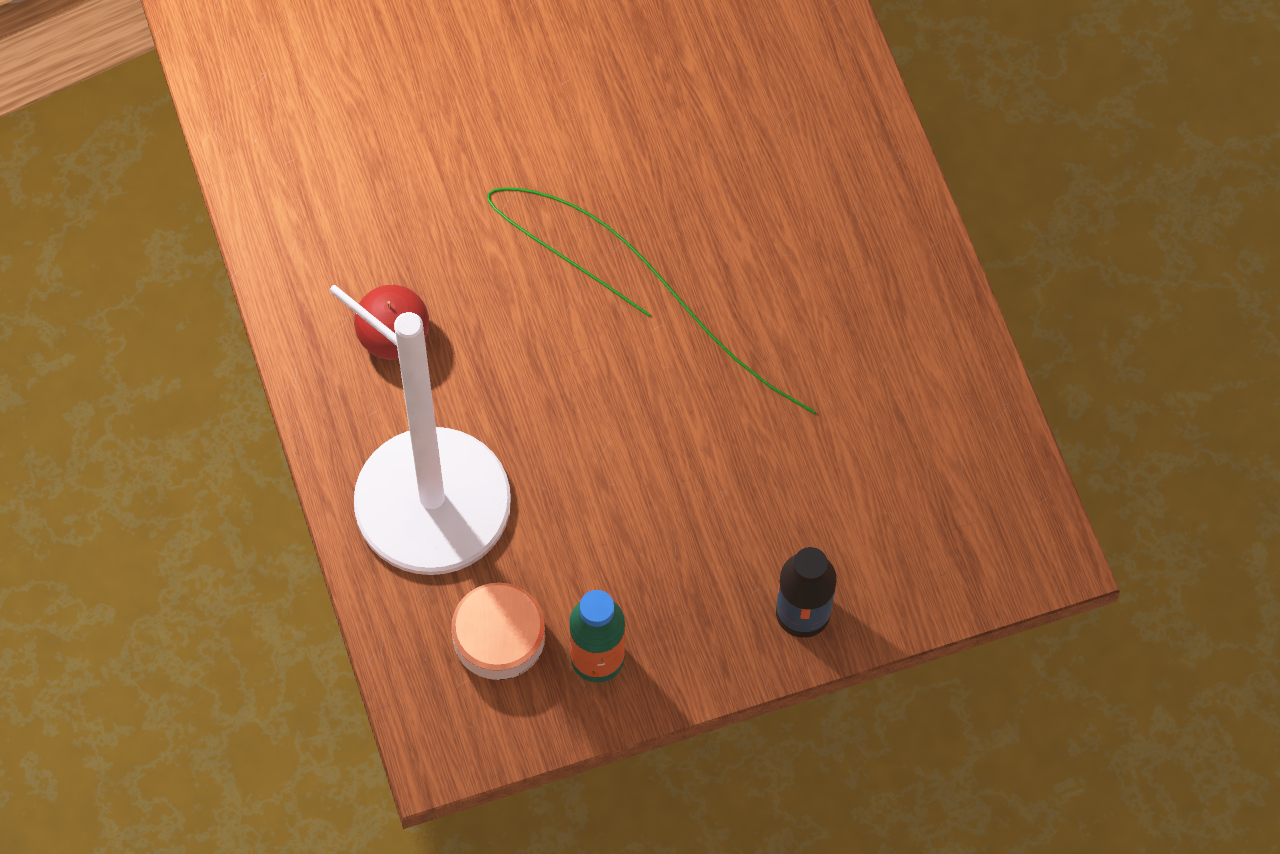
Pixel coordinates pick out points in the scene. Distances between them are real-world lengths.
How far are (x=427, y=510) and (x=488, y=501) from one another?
5.7 cm

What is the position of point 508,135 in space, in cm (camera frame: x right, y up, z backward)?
(-13.0, 28.8, -315.6)

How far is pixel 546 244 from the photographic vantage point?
3104mm

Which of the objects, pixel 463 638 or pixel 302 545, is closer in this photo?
pixel 463 638

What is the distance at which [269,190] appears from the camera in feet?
10.266

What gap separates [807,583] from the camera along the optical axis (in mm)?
2850

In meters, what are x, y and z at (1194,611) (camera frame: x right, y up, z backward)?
(0.637, -0.212, -3.672)

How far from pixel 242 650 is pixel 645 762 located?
47.8 centimetres

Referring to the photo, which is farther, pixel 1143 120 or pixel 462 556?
pixel 1143 120

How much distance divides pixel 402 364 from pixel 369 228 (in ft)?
1.462

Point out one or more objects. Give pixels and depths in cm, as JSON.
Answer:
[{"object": "can", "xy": [498, 631], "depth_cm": 290.8}]

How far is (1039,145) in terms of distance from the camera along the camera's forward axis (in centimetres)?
391.7

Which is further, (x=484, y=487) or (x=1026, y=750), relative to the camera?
(x=1026, y=750)

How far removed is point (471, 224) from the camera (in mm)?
3115

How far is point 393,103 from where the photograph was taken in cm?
316.9

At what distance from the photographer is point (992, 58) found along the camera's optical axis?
396.6 centimetres

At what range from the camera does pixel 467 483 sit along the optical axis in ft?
9.809

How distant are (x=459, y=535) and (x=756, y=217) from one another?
44.2 cm
